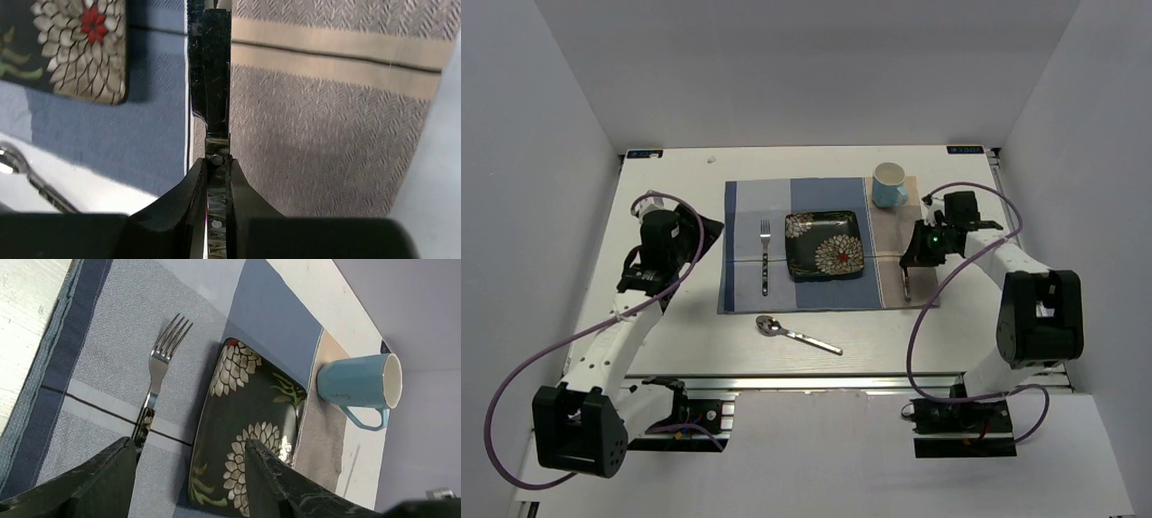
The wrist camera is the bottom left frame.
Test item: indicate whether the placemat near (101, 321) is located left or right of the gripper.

Left!

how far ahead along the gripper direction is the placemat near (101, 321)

Something like 17.5 centimeters.

